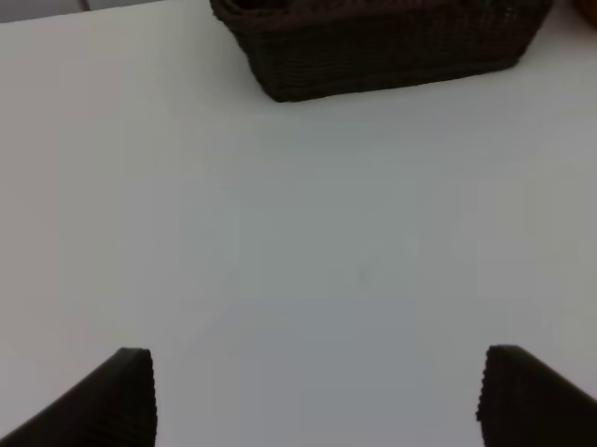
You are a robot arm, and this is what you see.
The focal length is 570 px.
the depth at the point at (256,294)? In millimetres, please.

About 393 millimetres from the camera.

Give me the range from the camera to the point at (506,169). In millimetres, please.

Maybe 450 millimetres.

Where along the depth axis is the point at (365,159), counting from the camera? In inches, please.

Its depth is about 18 inches.

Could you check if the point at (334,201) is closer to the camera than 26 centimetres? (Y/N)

N.

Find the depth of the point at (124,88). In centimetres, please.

Somewhere near 53 centimetres.

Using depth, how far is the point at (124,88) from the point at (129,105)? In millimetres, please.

roughly 26 millimetres

